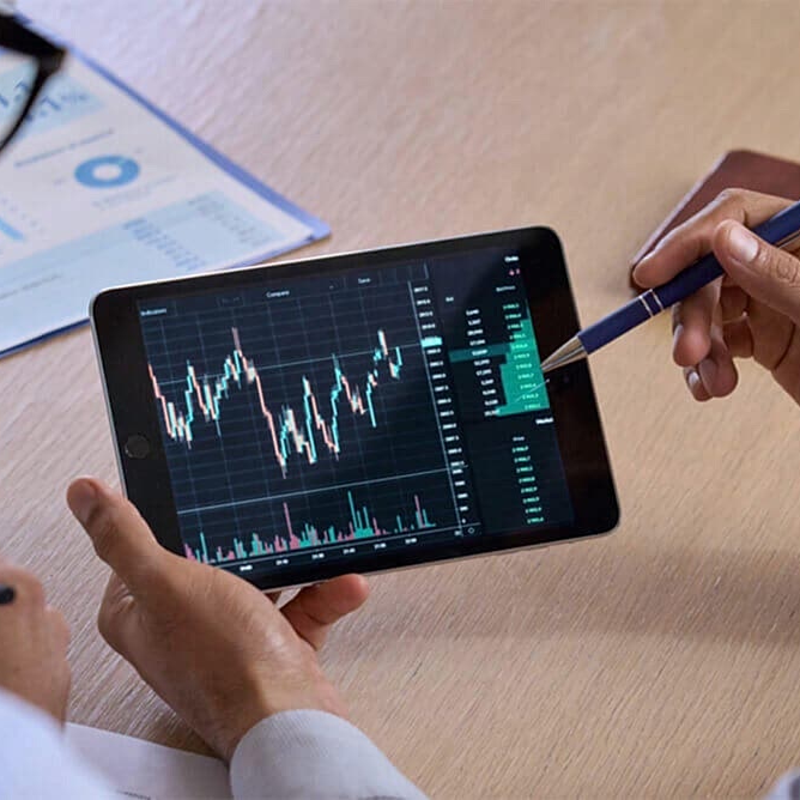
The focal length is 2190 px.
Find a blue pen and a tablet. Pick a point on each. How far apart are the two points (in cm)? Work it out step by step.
Blue pen: at (690, 280), depth ≈ 93.8 cm
Tablet: at (356, 407), depth ≈ 88.3 cm
Gap in the image plane ≈ 15.1 cm
Depth gap = 93.8 - 88.3 = 5.5 cm
Distance = √(gap in the image plane² + depth gap²) = √(15.1² + 5.5²) = 16.1 cm
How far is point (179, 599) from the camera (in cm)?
82.4
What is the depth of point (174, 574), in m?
0.822
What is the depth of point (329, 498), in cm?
87.1
